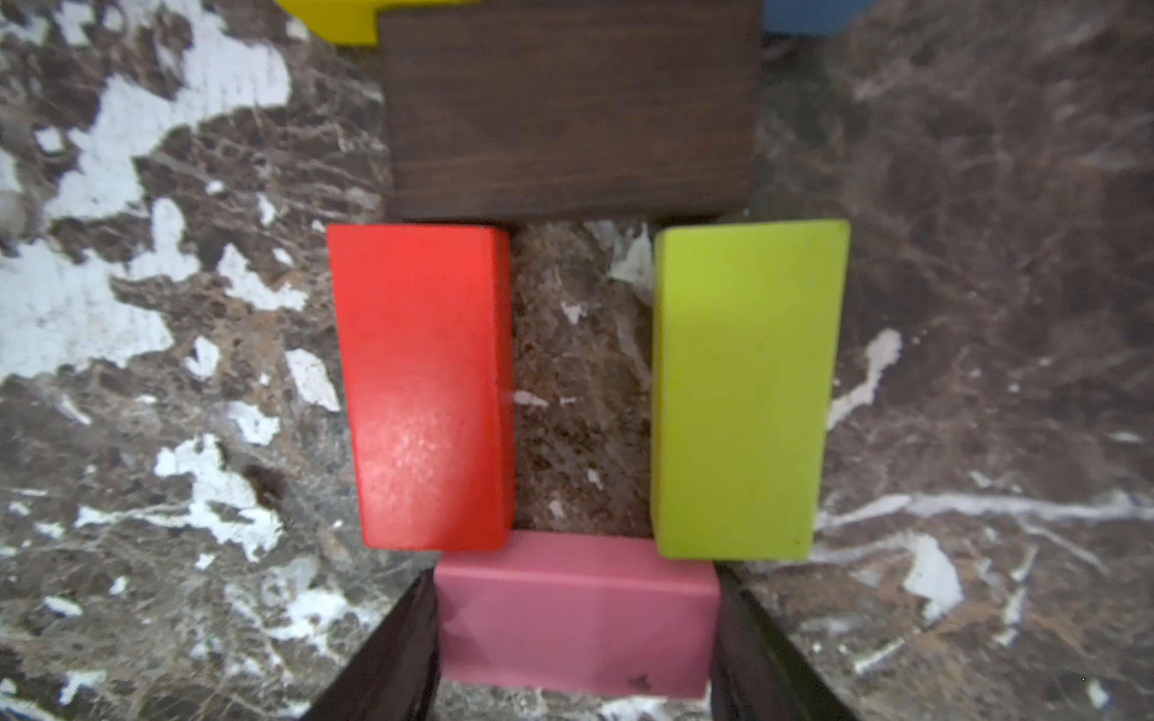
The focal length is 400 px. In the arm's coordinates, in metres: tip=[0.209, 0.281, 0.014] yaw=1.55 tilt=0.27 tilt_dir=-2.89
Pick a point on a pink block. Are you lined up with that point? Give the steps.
Pink block: pixel (574, 599)
Going straight down, the gripper lands at: (575, 592)
Gap right in the image ≈ 0.000 m
Gap up in the image ≈ 0.008 m
Image right, in the arm's axes = (cos(yaw), sin(yaw)) = (cos(1.55), sin(1.55)) = (0.021, 1.000)
Image up, in the arm's axes = (-sin(yaw), cos(yaw)) = (-1.000, 0.021)
Move = gap right × image right + gap up × image up = 0.000 × (0.021, 1.000) + 0.008 × (-1.000, 0.021) = (-0.008, 0.000) m
Target = tip + move = (0.209, 0.281) + (-0.008, 0.000) = (0.201, 0.281) m
Distance to move = √((-0.008)² + 0.000²) = 0.008 m
Lined up (within 0.02 m)? 0.008 < 0.02, so yes
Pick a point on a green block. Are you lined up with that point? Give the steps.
Green block: pixel (743, 386)
Going straight down, the gripper lands at: (575, 592)
Gap right in the image ≈ 0.030 m
Gap up in the image ≈ 0.051 m
Image right, in the arm's axes = (cos(yaw), sin(yaw)) = (cos(1.55), sin(1.55)) = (0.021, 1.000)
Image up, in the arm's axes = (-sin(yaw), cos(yaw)) = (-1.000, 0.021)
Move = gap right × image right + gap up × image up = 0.030 × (0.021, 1.000) + 0.051 × (-1.000, 0.021) = (-0.050, 0.031) m
Target = tip + move = (0.209, 0.281) + (-0.050, 0.031) = (0.159, 0.312) m
Distance to move = √((-0.050)² + 0.031²) = 0.059 m
Lined up (within 0.02 m)? 0.059 ≥ 0.02, so no
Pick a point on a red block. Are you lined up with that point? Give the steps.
Red block: pixel (424, 386)
Going straight down, the gripper lands at: (575, 592)
Gap right in the image ≈ -0.028 m
Gap up in the image ≈ 0.049 m
Image right, in the arm's axes = (cos(yaw), sin(yaw)) = (cos(1.55), sin(1.55)) = (0.021, 1.000)
Image up, in the arm's axes = (-sin(yaw), cos(yaw)) = (-1.000, 0.021)
Move = gap right × image right + gap up × image up = -0.028 × (0.021, 1.000) + 0.049 × (-1.000, 0.021) = (-0.050, -0.027) m
Target = tip + move = (0.209, 0.281) + (-0.050, -0.027) = (0.159, 0.254) m
Distance to move = √((-0.050)² + (-0.027)²) = 0.057 m
Lined up (within 0.02 m)? 0.057 ≥ 0.02, so no
